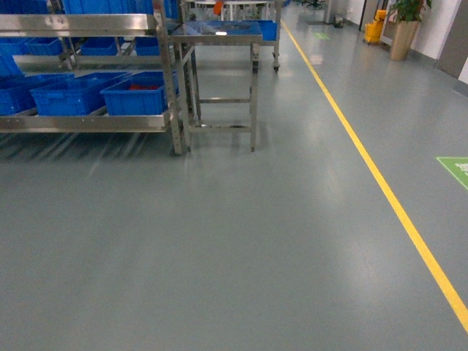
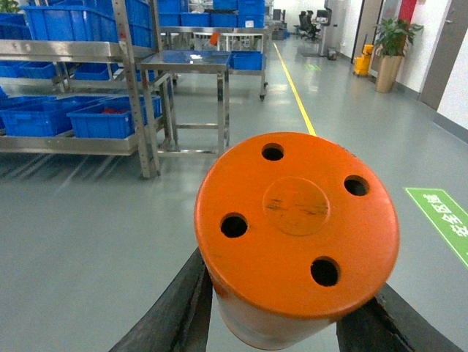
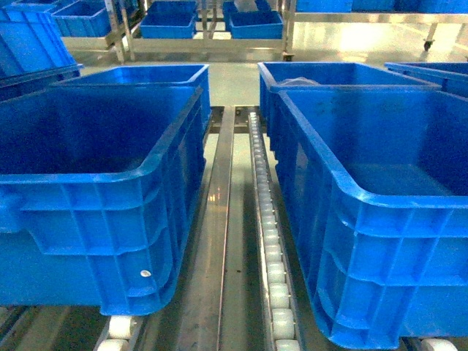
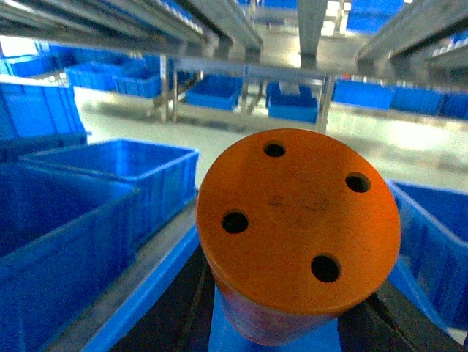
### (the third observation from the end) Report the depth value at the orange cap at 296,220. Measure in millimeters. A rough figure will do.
about 64 mm

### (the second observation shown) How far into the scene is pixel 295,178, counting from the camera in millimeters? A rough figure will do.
about 67 mm

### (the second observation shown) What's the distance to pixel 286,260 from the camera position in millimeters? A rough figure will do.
about 62 mm

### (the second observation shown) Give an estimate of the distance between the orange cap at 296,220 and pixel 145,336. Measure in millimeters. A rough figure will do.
about 41 mm

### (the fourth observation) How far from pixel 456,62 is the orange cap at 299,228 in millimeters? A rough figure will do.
about 720 mm

